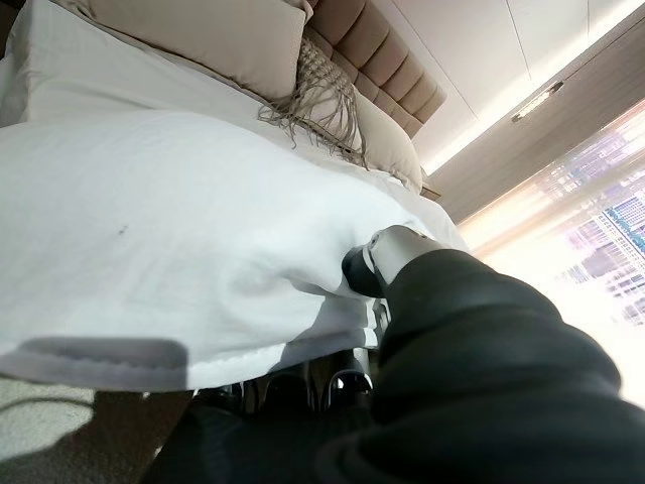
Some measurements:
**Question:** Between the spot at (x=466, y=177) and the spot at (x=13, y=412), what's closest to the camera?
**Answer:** The spot at (x=13, y=412)

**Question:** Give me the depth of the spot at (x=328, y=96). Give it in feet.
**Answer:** 3.9 feet

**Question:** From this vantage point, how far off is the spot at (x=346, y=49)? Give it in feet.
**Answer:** 4.7 feet

